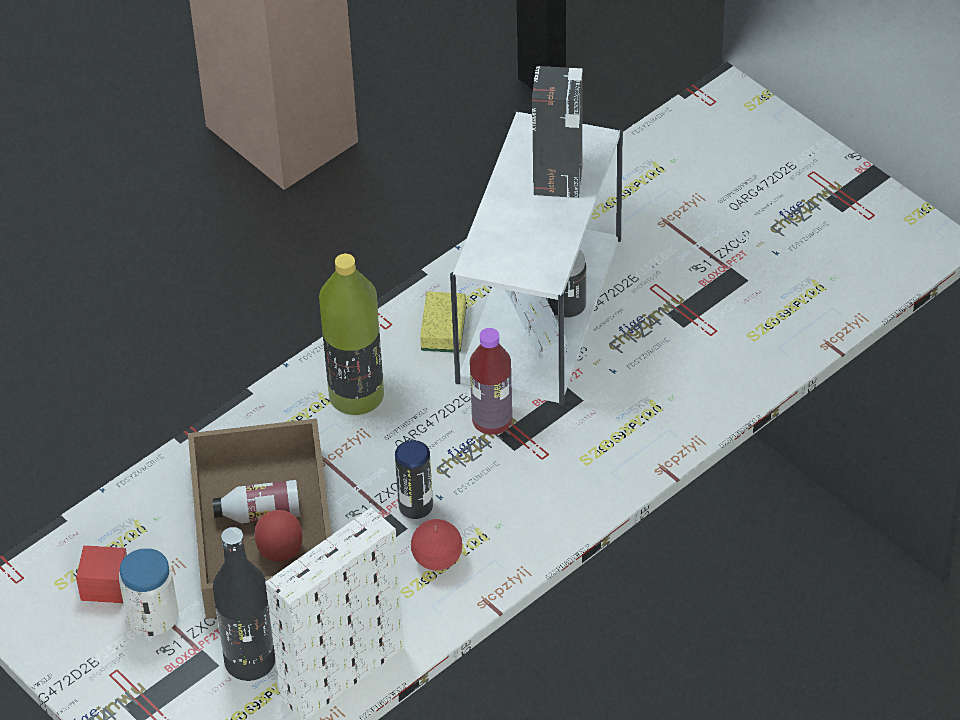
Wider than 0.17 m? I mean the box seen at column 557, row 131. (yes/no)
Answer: no
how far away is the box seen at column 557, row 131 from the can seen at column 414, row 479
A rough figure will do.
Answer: 0.6 m
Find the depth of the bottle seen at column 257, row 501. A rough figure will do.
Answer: 4.6 m
